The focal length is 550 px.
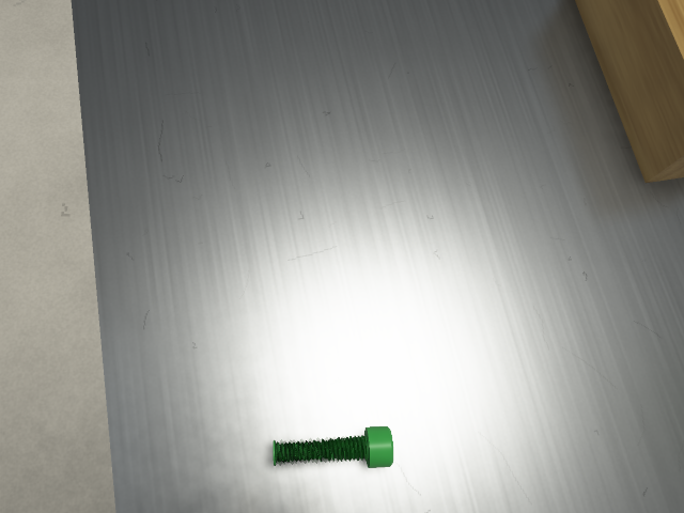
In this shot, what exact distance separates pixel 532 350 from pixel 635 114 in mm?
79

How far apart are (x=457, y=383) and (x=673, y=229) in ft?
0.264

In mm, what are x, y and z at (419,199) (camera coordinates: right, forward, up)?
(22, 157, 16)

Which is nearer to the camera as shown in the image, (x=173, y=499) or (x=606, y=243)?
(x=173, y=499)

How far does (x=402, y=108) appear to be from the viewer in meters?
0.166

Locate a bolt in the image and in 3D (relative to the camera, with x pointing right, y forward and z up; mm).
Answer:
(341, 449), at (0, 127, -45)

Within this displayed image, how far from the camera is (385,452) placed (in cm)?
12.6

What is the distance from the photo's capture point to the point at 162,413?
133 mm

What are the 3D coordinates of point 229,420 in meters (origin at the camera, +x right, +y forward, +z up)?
(-0.028, 0.134, -0.040)

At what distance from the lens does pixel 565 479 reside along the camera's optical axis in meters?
0.136

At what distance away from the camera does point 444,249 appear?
0.501 ft

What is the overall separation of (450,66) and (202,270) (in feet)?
0.323

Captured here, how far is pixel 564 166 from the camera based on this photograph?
0.164 meters

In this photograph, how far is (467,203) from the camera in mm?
158

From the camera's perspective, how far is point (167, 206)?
0.150 metres

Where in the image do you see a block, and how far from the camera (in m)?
[643, 76], 0.158 m

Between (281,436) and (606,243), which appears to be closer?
(281,436)

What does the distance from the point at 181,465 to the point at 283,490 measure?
0.082 ft

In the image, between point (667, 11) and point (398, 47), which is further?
point (398, 47)
